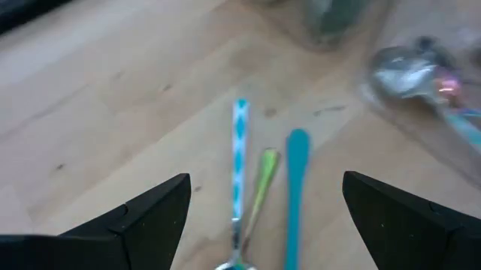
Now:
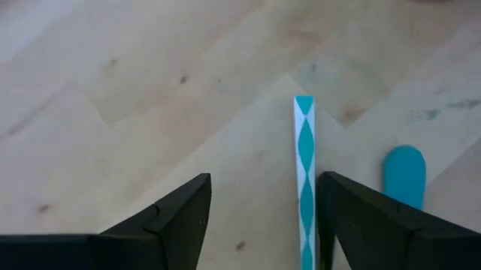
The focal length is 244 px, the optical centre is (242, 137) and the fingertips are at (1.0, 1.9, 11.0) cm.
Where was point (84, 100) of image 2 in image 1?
[95, 97]
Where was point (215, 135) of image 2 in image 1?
[184, 122]
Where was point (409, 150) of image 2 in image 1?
[300, 131]
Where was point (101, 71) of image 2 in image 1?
[110, 79]
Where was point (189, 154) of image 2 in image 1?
[166, 133]
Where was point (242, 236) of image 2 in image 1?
[199, 182]
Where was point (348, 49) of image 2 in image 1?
[270, 76]
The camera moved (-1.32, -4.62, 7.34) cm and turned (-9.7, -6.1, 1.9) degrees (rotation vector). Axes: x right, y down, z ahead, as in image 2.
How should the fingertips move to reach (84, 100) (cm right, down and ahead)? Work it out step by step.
Match in image 1: (95, 97)
Lens distortion: small
With the camera's turn undone = (95, 97) rotated by (9.7, 6.1, -1.9) degrees = (122, 61)
Shift in y = 61 − 100 = -39 px
Pixels from centre = 61 − 137 = -76 px
Depth = (focal length × move down − pixels from centre × move ahead) / shift = (244 × (-4.62) − (-76) × 7.34) / (-39) = (-1127.28 − (-557.84)) / (-39) = -569.44 / (-39) = 14.6 cm
Right of the camera = (x − centre x) × depth / focal length = (84 − 242) × 14.6 / 244 = -9.5 cm
Down from the camera = (y − centre y) × depth / focal length = (100 − 137) × 14.6 / 244 = -2.2 cm
Offset = (right, down, depth) − fingertips = (-9.5, -2.2, 14.6) − (1.0, 1.9, 11.0) = (-10.5, -4.1, 3.6) cm
Would closing now pinch that exact spot? no
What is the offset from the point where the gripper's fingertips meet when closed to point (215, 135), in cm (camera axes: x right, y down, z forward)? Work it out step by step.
Match in image 1: (184, 122)
Lens distortion: small
With the camera's turn undone = (184, 122) rotated by (9.7, 6.1, -1.9) degrees = (209, 82)
Shift in y = 82 − 135 = -53 px
Pixels from centre = 82 − 137 = -55 px
Depth = (focal length × move down − pixels from centre × move ahead) / shift = (244 × (-4.62) − (-55) × 7.34) / (-53) = (-1127.28 − (-403.7)) / (-53) = -723.58 / (-53) = 13.7 cm
Right of the camera = (x − centre x) × depth / focal length = (215 − 242) × 13.7 / 244 = -1.5 cm
Down from the camera = (y − centre y) × depth / focal length = (135 − 137) × 13.7 / 244 = -0.1 cm
Offset = (right, down, depth) − fingertips = (-1.5, -0.1, 13.7) − (1.0, 1.9, 11.0) = (-2.5, -2.0, 2.7) cm
Would closing now pinch that exact spot? no
